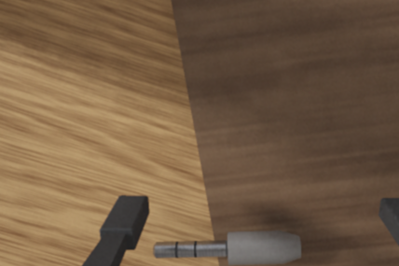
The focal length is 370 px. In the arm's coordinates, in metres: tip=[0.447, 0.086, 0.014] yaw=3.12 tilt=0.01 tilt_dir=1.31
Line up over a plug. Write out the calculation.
Plug: pixel (237, 248)
Where the gripper would land: (258, 169)
Offset right in the picture ≈ -0.008 m
Offset up in the picture ≈ -0.028 m
Picture right, in the arm's axes = (cos(yaw), sin(yaw)) = (cos(3.12), sin(3.12)) = (-1.000, 0.022)
Picture up, in the arm's axes = (-sin(yaw), cos(yaw)) = (-0.022, -1.000)
Move = offset right × picture right + offset up × picture up = -0.008 × (-1.000, 0.022) + (-0.028) × (-0.022, -1.000) = (0.009, 0.028) m
Target = tip + move = (0.447, 0.086) + (0.009, 0.028) = (0.456, 0.114) m
Distance to move = √(0.009² + 0.028²) = 0.029 m
Lined up to begin with (within 0.02 m)? 0.029 ≥ 0.02, so no
